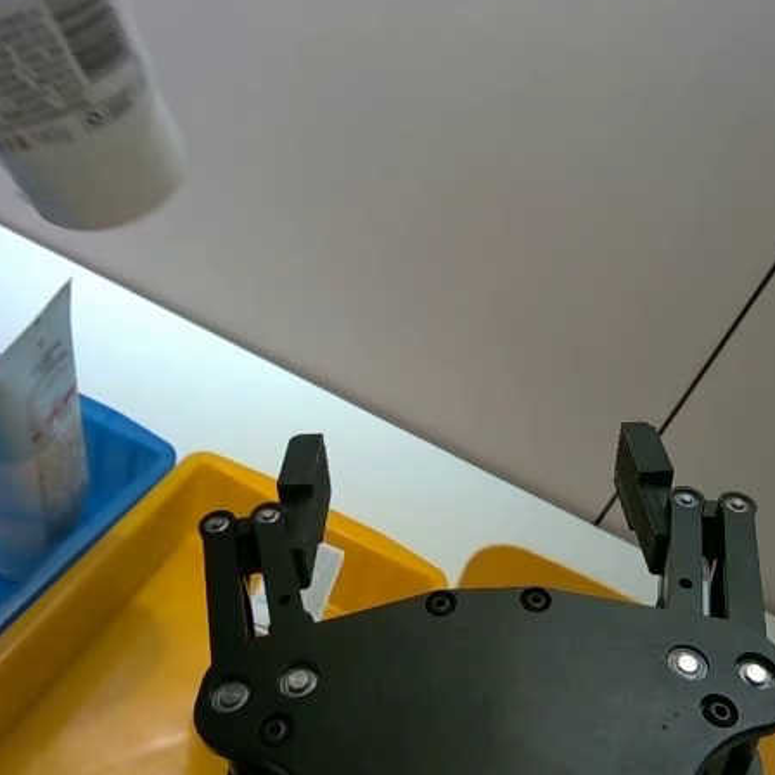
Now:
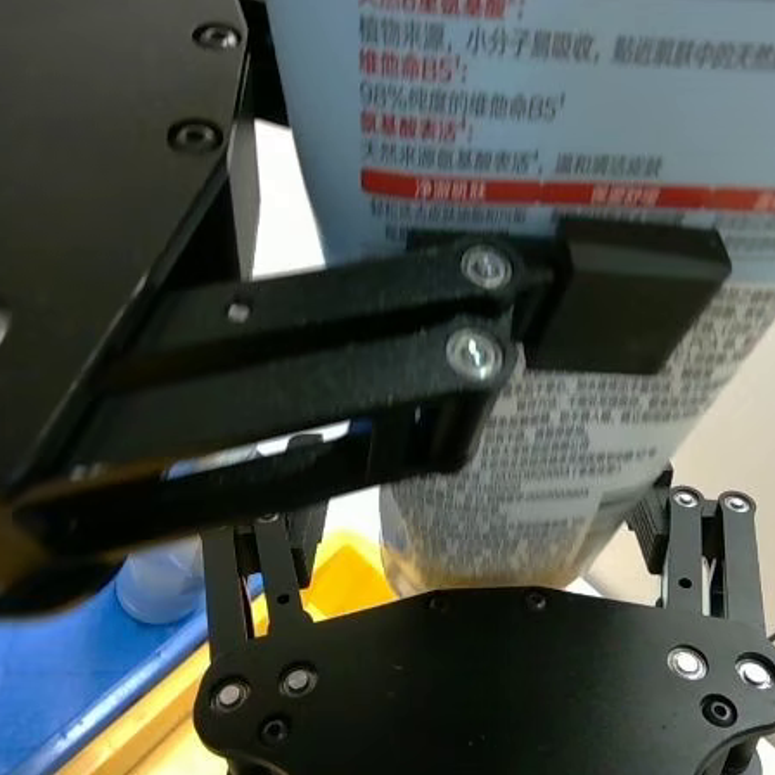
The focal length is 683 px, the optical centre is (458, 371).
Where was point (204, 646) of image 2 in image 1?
[66, 573]
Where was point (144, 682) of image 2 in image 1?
[8, 612]
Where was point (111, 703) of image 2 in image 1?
out of view
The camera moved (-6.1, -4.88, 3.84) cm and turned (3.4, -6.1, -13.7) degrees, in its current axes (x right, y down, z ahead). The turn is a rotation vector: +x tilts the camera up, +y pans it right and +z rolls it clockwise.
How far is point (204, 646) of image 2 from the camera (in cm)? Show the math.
Same point in image 1: (66, 573)
Lens distortion: small
With the camera's turn undone = (66, 573) rotated by (-3.4, 6.1, 13.7) degrees = (113, 518)
Parallax in y = 518 - 646 = -128 px
Pixels from centre = 518 - 371 = 147 px
Depth = (focal length · move down - pixels from centre · move ahead) / parallax = (683 · (-4.88) - 147 · 3.84) / (-128) = (-3333.04 - 564.48) / (-128) = -3897.52 / (-128) = 30.4 cm
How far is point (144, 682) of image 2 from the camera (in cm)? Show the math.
Same point in image 1: (8, 612)
Lens distortion: small
With the camera's turn undone = (8, 612) rotated by (-3.4, 6.1, 13.7) degrees = (53, 540)
Parallax in y = 540 - 682 = -142 px
Pixels from centre = 540 - 371 = 169 px
Depth = (focal length · move down - pixels from centre · move ahead) / parallax = (683 · (-4.88) - 169 · 3.84) / (-142) = (-3333.04 - 648.96) / (-142) = -3982 / (-142) = 28.0 cm
